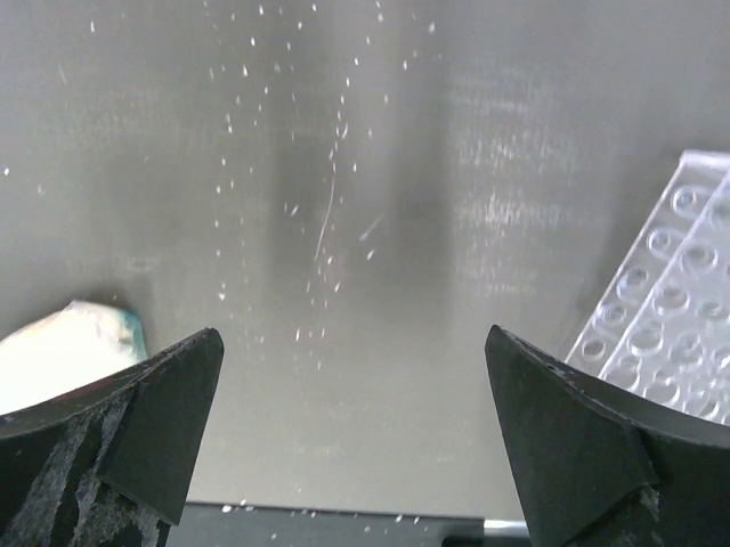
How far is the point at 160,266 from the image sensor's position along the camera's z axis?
21.5 centimetres

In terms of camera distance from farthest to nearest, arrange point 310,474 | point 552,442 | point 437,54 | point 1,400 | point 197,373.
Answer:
point 310,474 → point 1,400 → point 437,54 → point 197,373 → point 552,442

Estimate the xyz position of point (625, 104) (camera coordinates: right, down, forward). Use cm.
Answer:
(10.7, -7.1, 18.1)

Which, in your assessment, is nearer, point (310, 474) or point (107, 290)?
point (107, 290)

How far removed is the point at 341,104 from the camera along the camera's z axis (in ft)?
0.612

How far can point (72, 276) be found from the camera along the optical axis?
219mm

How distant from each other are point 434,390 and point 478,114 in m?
0.135

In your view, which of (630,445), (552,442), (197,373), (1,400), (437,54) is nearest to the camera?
(630,445)

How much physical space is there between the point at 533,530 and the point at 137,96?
8.39 inches

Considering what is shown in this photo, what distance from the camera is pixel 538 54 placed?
17.6 cm

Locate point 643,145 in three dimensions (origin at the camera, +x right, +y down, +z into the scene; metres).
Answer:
(0.117, -0.056, 0.186)

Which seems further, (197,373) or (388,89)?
(388,89)

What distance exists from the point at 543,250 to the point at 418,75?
0.095 meters

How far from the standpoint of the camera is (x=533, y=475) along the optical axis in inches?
4.35

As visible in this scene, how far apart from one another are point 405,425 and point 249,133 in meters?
0.165

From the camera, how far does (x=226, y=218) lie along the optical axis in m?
0.206

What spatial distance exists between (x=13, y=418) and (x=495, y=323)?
0.187 meters

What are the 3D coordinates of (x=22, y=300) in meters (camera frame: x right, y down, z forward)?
(-0.175, 0.012, 0.225)

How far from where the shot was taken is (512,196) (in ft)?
0.642

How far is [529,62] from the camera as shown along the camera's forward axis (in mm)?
178

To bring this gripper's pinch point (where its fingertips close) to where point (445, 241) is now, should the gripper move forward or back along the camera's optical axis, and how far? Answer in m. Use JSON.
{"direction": "forward", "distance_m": 0.055}

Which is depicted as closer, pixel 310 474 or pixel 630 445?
pixel 630 445

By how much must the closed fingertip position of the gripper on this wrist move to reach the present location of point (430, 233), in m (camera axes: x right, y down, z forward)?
(0.033, -0.040, 0.054)

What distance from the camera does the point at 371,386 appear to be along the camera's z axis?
0.232m

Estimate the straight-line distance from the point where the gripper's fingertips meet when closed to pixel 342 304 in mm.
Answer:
69

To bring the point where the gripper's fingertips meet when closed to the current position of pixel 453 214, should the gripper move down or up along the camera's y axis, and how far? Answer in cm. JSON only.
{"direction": "up", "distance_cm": 4.8}

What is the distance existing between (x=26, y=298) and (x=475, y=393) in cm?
23.4
